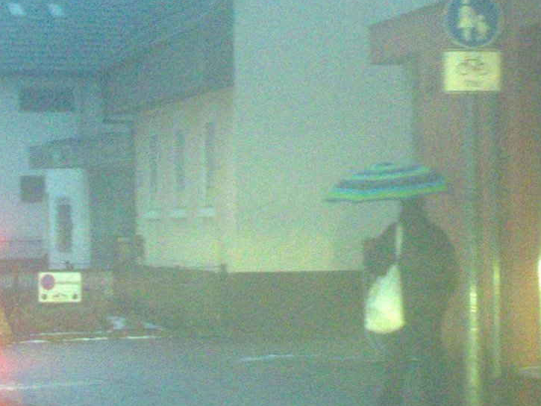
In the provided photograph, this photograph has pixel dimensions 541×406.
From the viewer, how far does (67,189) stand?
71.1 meters

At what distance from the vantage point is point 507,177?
2176 centimetres

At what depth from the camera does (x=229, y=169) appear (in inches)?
1451

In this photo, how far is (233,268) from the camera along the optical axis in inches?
1369

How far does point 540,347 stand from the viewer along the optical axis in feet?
70.4

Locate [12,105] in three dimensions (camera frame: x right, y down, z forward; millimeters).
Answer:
(-8051, -3016, 79664)

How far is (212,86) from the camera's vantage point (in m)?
37.7

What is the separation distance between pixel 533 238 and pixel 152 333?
12.7 metres

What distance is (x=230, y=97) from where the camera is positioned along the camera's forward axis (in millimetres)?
36433

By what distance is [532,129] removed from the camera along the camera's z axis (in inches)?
849

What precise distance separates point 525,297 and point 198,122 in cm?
1802

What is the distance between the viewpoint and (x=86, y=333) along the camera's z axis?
111ft

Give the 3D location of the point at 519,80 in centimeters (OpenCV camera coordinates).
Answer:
(176, -87, 1829)

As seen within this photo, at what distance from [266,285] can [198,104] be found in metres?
5.04

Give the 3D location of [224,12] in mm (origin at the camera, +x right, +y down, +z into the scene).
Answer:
(-622, -2546, 34458)
